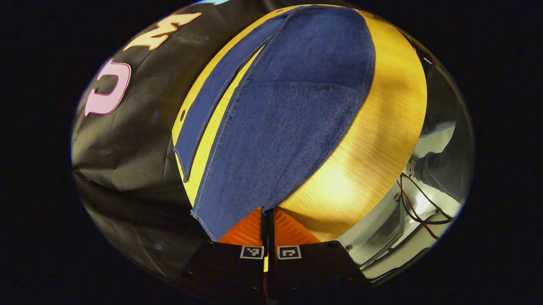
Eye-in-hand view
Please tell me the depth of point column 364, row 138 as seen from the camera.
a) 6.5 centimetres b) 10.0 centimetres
b) 10.0 centimetres
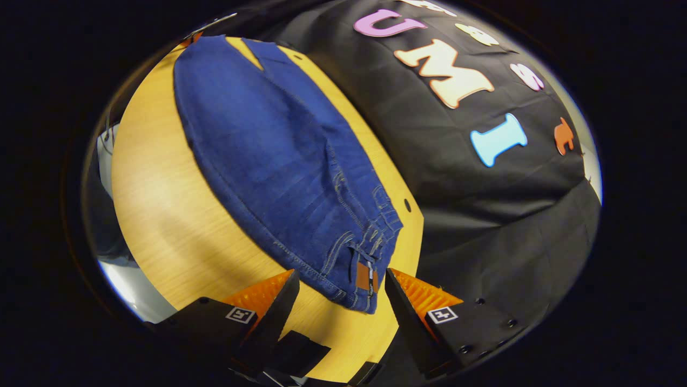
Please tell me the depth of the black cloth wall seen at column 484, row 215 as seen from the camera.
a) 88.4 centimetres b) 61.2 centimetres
b) 61.2 centimetres
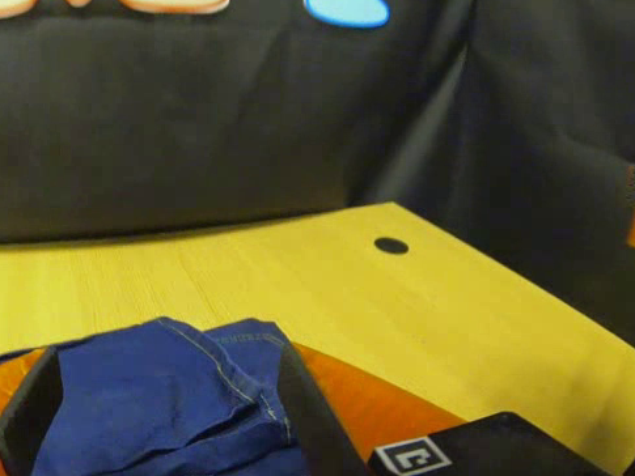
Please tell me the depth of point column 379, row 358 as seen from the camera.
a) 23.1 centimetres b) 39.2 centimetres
b) 39.2 centimetres
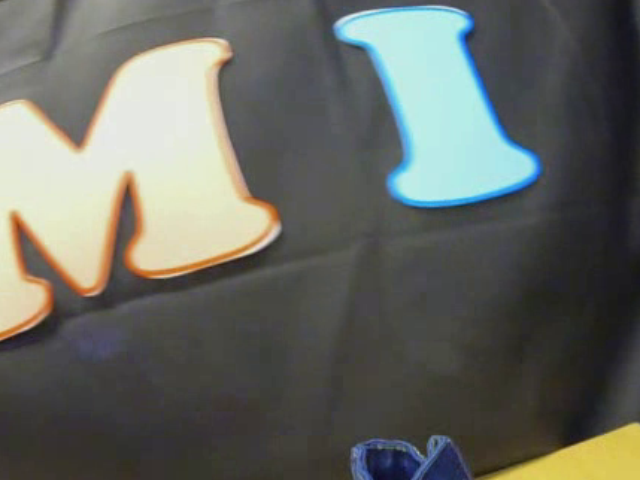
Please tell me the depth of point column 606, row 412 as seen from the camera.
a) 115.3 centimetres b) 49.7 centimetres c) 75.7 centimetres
b) 49.7 centimetres
